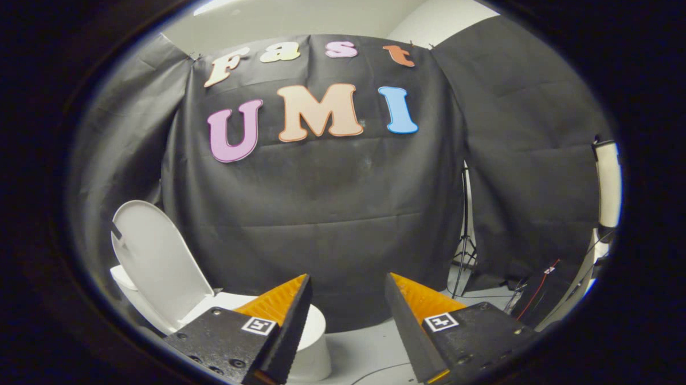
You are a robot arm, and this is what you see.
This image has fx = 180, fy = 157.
The 3D distance between the black cloth wall @ (x=324, y=213) and the light stand @ (x=464, y=235) comes to 73.1 centimetres.
The 3D distance between point (x=239, y=281) and point (x=334, y=322) comes to 44.2 centimetres.
The 3D distance between point (x=200, y=197) and point (x=396, y=227) comes to 79.5 centimetres.
The 3D distance between point (x=396, y=193) and point (x=241, y=180) comes to 58.2 centimetres.
From the viewpoint of this photo, point (x=334, y=322) is 59.8 centimetres away.
